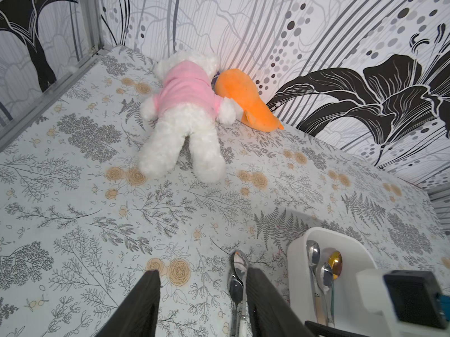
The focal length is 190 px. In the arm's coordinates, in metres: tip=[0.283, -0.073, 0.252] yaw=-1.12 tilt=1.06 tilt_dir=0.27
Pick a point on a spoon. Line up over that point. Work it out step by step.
Spoon: pixel (235, 284)
Spot straight below the gripper: (153, 291)
Gap right in the image ≈ 0.137 m
Gap up in the image ≈ 0.009 m
Image right, in the arm's axes = (cos(yaw), sin(yaw)) = (cos(-1.12), sin(-1.12)) = (0.436, -0.900)
Image up, in the arm's axes = (-sin(yaw), cos(yaw)) = (0.900, 0.436)
Move = gap right × image right + gap up × image up = 0.137 × (0.436, -0.900) + 0.009 × (0.900, 0.436) = (0.068, -0.119) m
Goal = tip + move = (0.283, -0.073) + (0.068, -0.119) = (0.351, -0.192) m
Length of the move = √(0.068² + (-0.119)²) = 0.137 m
Already lined up (within 0.02 m)? 0.137 ≥ 0.02, so no
